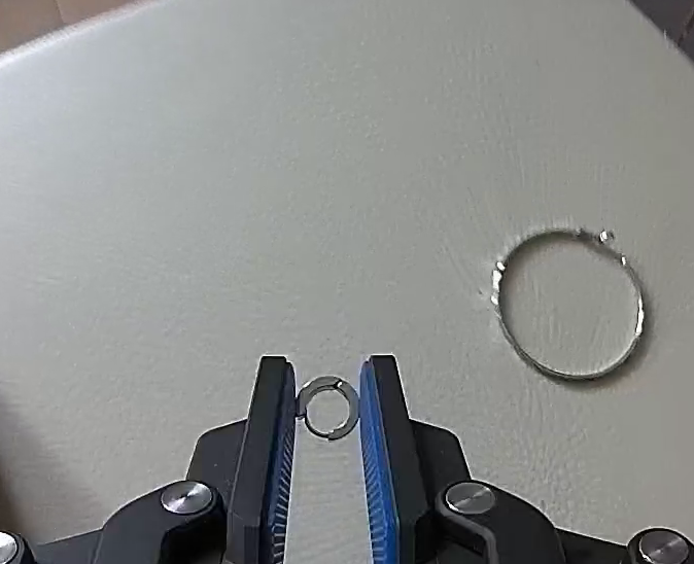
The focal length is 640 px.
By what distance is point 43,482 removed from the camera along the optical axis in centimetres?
14.9

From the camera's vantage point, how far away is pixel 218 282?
0.178 metres

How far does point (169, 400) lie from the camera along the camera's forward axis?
162 mm

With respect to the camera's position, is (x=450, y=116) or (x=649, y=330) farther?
(x=450, y=116)

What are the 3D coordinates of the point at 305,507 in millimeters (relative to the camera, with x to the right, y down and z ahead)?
(-10, 57, 154)

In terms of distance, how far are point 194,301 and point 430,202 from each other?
0.078 metres

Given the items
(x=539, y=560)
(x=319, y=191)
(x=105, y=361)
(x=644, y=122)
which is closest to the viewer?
(x=539, y=560)

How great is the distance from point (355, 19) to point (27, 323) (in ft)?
0.523

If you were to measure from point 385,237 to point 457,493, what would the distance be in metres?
0.112

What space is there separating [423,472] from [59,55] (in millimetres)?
202

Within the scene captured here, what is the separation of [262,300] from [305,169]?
4.6 cm

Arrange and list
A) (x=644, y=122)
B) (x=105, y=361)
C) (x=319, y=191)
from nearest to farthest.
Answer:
(x=105, y=361) → (x=319, y=191) → (x=644, y=122)

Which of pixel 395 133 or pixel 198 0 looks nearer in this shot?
pixel 395 133

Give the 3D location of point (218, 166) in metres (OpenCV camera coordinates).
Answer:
(-0.040, -0.036, 0.194)

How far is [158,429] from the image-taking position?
0.159 m

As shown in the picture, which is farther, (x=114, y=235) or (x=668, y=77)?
(x=668, y=77)

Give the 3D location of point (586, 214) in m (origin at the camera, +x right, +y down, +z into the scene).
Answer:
(0.078, -0.021, 0.197)

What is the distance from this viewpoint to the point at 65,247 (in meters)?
0.178

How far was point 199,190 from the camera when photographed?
19.0 cm

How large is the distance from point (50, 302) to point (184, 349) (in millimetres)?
43

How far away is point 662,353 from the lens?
0.581 ft

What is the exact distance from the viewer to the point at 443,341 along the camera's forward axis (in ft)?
0.576

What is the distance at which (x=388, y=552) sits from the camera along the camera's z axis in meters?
0.080
